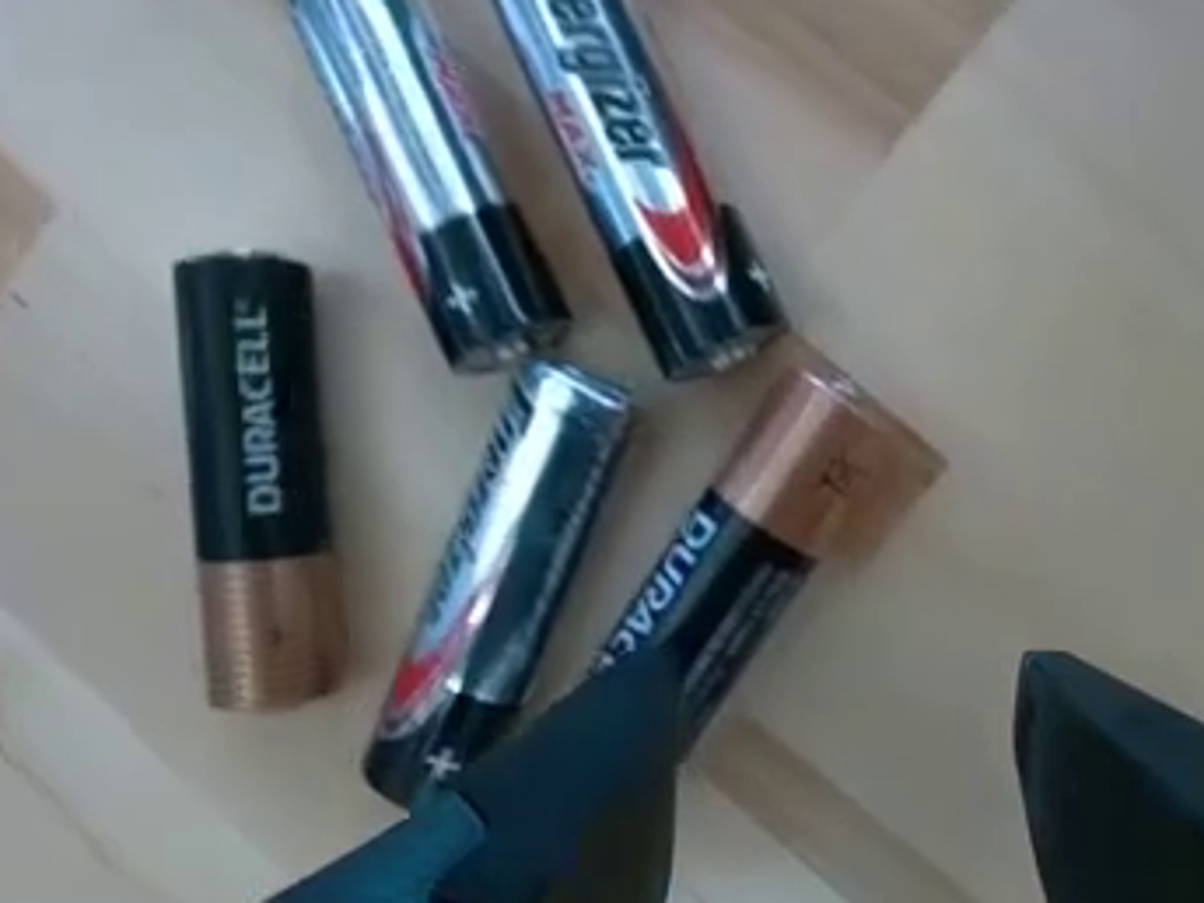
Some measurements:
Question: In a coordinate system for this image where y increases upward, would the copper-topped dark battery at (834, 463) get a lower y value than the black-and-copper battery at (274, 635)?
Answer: No.

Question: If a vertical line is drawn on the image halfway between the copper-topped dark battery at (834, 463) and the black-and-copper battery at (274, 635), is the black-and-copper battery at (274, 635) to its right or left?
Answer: Left.

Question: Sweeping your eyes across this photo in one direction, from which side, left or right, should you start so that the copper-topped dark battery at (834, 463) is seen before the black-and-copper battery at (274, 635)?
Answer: Right.

